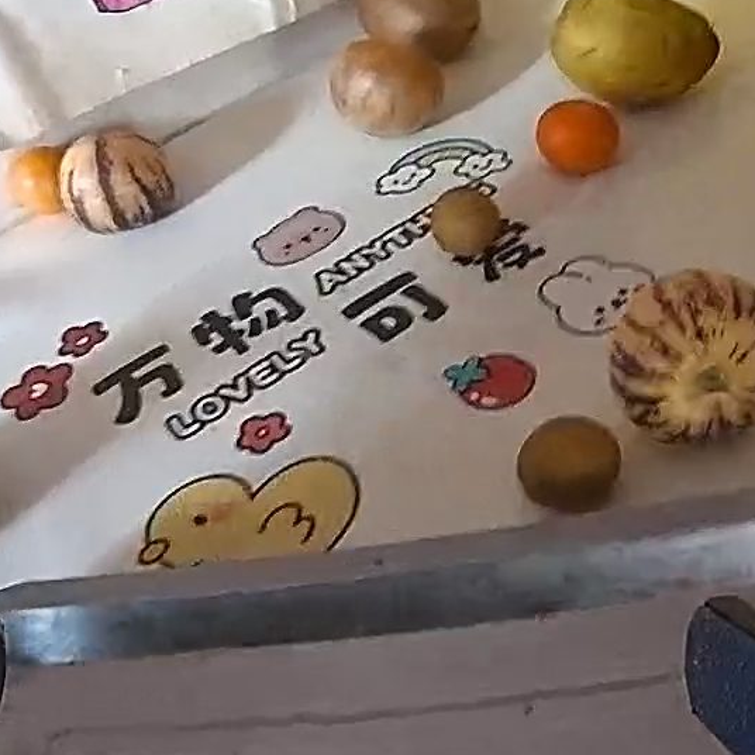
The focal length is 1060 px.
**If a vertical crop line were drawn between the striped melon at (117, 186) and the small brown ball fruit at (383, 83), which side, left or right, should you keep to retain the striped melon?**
left

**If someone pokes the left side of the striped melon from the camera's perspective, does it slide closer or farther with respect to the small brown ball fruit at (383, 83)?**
closer

